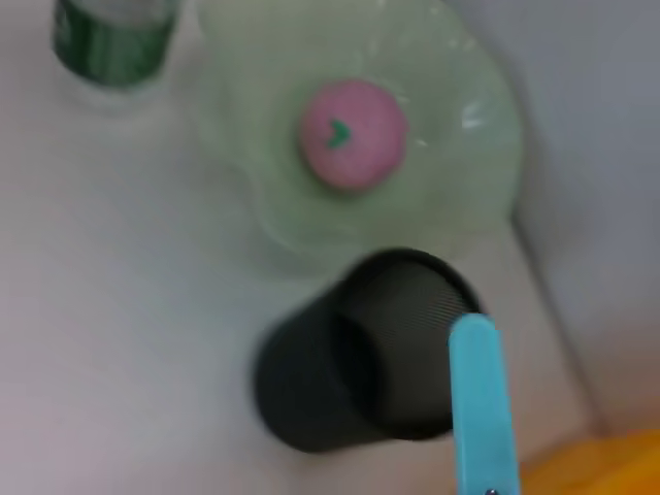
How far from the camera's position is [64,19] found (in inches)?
12.15

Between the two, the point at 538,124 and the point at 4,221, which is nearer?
the point at 4,221

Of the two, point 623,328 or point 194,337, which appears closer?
point 194,337

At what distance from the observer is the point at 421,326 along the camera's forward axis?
312mm

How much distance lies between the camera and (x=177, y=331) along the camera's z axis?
12.95 inches

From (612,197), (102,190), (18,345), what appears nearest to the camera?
(18,345)

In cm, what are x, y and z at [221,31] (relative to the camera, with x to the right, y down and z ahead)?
(-6.5, -12.2, 35.4)

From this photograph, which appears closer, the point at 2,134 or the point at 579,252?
the point at 2,134

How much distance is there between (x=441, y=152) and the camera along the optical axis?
42.7 cm

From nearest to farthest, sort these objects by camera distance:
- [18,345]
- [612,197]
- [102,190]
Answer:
[18,345] → [102,190] → [612,197]

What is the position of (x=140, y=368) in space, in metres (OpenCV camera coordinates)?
(-0.098, 0.060, 0.314)

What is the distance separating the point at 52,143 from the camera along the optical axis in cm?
33.8

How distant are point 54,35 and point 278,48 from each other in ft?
0.444

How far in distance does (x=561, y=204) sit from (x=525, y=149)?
0.161 ft

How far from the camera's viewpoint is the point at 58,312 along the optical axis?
307 millimetres

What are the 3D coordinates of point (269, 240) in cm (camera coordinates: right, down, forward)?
(-4.0, -0.5, 37.1)

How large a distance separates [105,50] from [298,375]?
0.184 m

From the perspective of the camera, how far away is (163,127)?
36.9 cm

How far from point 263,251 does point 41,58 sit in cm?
16.4

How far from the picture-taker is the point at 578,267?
0.430m

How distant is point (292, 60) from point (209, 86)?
0.087m

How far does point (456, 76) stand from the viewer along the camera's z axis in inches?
16.83

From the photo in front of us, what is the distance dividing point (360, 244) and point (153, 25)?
6.62 inches
